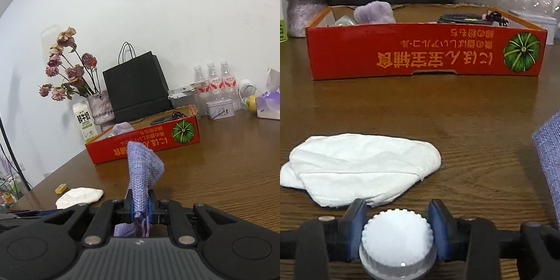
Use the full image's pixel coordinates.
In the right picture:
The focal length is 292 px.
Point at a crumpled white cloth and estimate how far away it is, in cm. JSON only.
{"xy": [361, 169], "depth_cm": 19.6}
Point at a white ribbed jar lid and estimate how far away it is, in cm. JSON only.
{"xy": [396, 245], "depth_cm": 11.8}
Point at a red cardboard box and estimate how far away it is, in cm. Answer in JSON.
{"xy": [424, 55], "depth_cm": 36.2}
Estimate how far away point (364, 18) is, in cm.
41.0
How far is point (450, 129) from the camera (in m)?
0.265
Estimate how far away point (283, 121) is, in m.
0.281
